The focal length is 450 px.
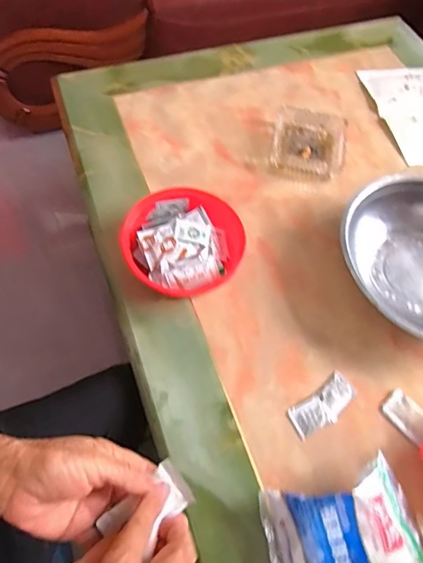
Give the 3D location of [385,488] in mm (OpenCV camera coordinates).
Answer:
(186, 220, 517)

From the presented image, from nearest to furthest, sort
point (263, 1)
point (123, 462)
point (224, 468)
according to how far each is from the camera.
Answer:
point (123, 462) → point (224, 468) → point (263, 1)

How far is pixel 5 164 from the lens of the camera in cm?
133.3

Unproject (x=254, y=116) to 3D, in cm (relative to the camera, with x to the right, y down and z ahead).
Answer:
(7.9, -30.6, 80.3)

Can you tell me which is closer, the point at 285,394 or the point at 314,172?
the point at 285,394

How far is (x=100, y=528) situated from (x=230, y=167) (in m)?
0.557

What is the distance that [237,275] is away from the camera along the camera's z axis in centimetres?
66.3

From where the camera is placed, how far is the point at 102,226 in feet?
2.238

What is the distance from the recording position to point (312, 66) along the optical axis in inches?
34.05

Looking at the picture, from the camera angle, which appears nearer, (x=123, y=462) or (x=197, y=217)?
(x=123, y=462)

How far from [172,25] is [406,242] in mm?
849

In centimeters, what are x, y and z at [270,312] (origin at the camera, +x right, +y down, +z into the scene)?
(8.2, 4.2, 64.0)

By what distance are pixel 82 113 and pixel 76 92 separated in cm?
6.1

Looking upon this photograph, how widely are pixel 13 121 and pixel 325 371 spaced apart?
116.3 cm

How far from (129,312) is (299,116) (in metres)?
0.466

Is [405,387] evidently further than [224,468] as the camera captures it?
Yes

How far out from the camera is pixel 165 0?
3.685 feet

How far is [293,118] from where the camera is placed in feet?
2.580

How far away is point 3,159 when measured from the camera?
132.9cm

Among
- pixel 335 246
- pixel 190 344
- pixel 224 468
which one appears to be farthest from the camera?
pixel 335 246

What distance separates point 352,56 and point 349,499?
31.77 inches

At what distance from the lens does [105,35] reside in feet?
3.644

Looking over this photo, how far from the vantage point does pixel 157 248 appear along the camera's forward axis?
614 millimetres
